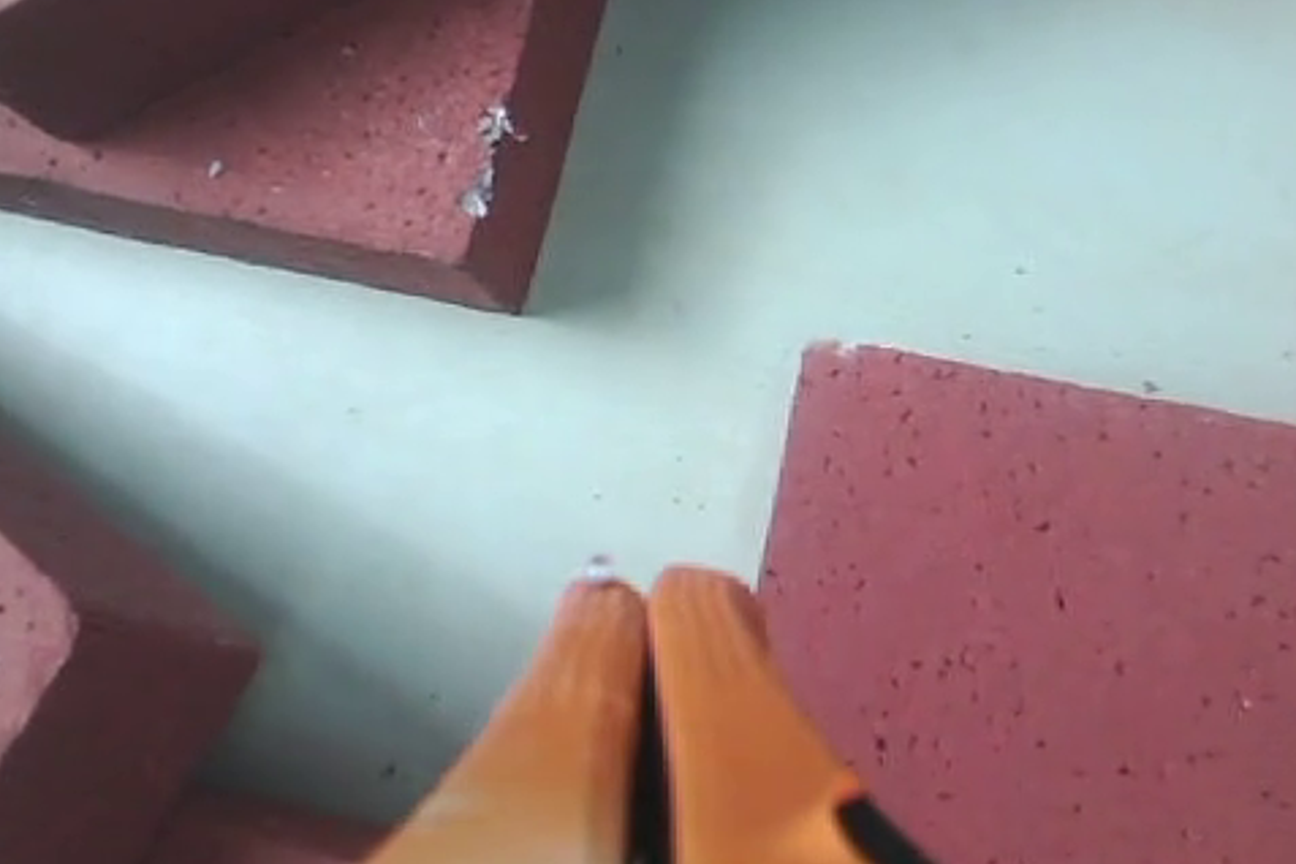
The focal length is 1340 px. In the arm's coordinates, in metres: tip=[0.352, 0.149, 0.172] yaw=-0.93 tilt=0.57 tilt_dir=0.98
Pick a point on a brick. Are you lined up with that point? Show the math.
Brick: pixel (1153, 648)
Where the gripper would land: (790, 620)
Gap right in the image: about 0.067 m
Gap up in the image: about -0.002 m
Image right, in the arm's axes = (cos(yaw), sin(yaw)) = (cos(-0.93), sin(-0.93)) = (0.598, -0.802)
Image up, in the arm's axes = (-sin(yaw), cos(yaw)) = (0.802, 0.598)
Move = gap right * image right + gap up * image up = 0.067 * (0.598, -0.802) + (-0.002) * (0.802, 0.598) = (0.038, -0.055) m
Target = tip + move = (0.352, 0.149) + (0.038, -0.055) = (0.390, 0.094) m
Distance to move = sqrt(0.038^2 + (-0.055)^2) = 0.067 m
Lined up (within 0.02 m)? 0.067 >= 0.02, so no
